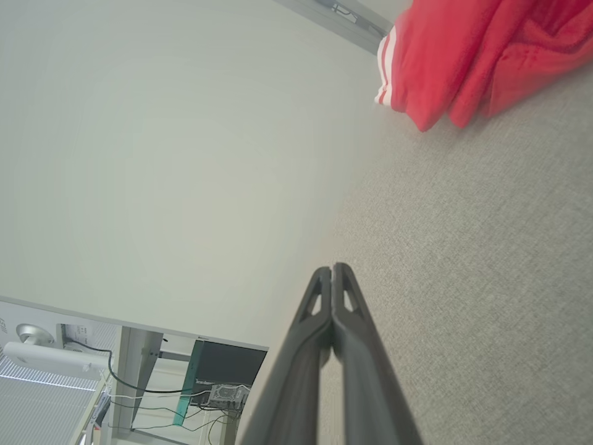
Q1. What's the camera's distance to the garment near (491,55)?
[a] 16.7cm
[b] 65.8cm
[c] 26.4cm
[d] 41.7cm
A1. a

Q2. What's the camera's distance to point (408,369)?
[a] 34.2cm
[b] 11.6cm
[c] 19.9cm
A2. c

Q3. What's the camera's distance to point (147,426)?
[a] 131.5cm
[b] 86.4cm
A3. a

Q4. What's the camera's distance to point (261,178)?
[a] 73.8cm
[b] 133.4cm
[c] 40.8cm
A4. a

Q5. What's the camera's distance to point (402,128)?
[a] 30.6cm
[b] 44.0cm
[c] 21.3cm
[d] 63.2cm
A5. a

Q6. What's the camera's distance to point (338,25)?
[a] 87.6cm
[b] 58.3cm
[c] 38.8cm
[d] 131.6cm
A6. b

